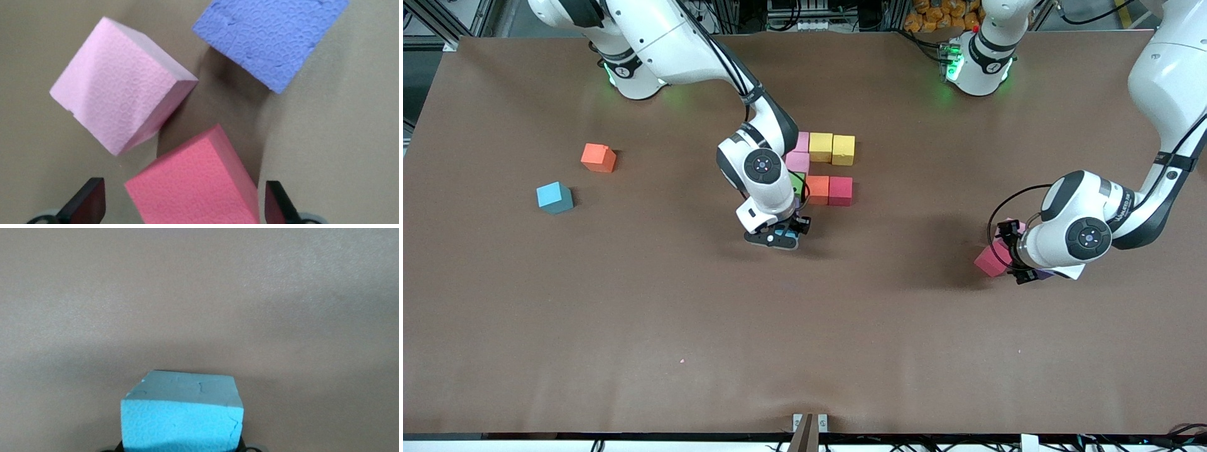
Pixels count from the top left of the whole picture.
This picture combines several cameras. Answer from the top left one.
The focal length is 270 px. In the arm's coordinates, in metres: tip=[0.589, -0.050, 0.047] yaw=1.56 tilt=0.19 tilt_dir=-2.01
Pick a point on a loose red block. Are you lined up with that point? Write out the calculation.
Loose red block: at (193, 202)
Spot straight below the gripper: (185, 194)
Gap right in the picture ~ 0.006 m
Gap up in the picture ~ -0.001 m
Picture right, in the arm's axes = (cos(yaw), sin(yaw)) = (cos(1.56), sin(1.56)) = (0.011, 1.000)
Picture up, in the arm's axes = (-sin(yaw), cos(yaw)) = (-1.000, 0.011)
Move = gap right * picture right + gap up * picture up = 0.006 * (0.011, 1.000) + (-0.001) * (-1.000, 0.011) = (0.001, 0.006) m
Goal = tip + move = (0.589, -0.050) + (0.001, 0.006) = (0.590, -0.044) m
Distance to move = sqrt(0.001**2 + 0.006**2) = 0.006 m
Lined up (within 0.02 m)? 0.006 < 0.02, so yes
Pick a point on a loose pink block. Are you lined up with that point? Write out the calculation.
Loose pink block: at (120, 85)
Spot straight below the gripper: (185, 194)
Gap right in the picture ~ -0.036 m
Gap up in the picture ~ 0.068 m
Picture right, in the arm's axes = (cos(yaw), sin(yaw)) = (cos(1.56), sin(1.56)) = (0.011, 1.000)
Picture up, in the arm's axes = (-sin(yaw), cos(yaw)) = (-1.000, 0.011)
Move = gap right * picture right + gap up * picture up = -0.036 * (0.011, 1.000) + 0.068 * (-1.000, 0.011) = (-0.068, -0.035) m
Goal = tip + move = (0.589, -0.050) + (-0.068, -0.035) = (0.521, -0.085) m
Distance to move = sqrt((-0.068)**2 + (-0.035)**2) = 0.076 m
Lined up (within 0.02 m)? 0.076 >= 0.02, so no
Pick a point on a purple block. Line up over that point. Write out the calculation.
Purple block: at (271, 15)
Spot straight below the gripper: (185, 194)
Gap right in the picture ~ 0.051 m
Gap up in the picture ~ 0.103 m
Picture right, in the arm's axes = (cos(yaw), sin(yaw)) = (cos(1.56), sin(1.56)) = (0.011, 1.000)
Picture up, in the arm's axes = (-sin(yaw), cos(yaw)) = (-1.000, 0.011)
Move = gap right * picture right + gap up * picture up = 0.051 * (0.011, 1.000) + 0.103 * (-1.000, 0.011) = (-0.102, 0.052) m
Goal = tip + move = (0.589, -0.050) + (-0.102, 0.052) = (0.487, 0.002) m
Distance to move = sqrt((-0.102)**2 + 0.052**2) = 0.114 m
Lined up before moving (within 0.02 m)? 0.114 >= 0.02, so no
